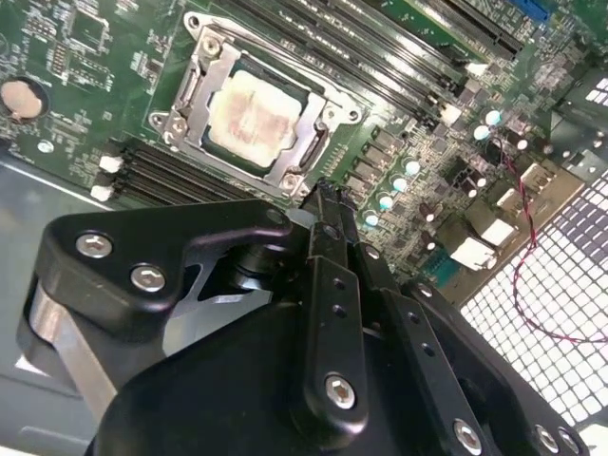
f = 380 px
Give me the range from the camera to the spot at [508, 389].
0.087 metres.
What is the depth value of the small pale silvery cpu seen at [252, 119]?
0.202 metres.
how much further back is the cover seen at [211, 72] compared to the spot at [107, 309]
0.126 metres.
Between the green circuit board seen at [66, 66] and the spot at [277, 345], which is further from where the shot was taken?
The green circuit board seen at [66, 66].
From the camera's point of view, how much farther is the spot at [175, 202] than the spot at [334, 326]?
0.159 metres.
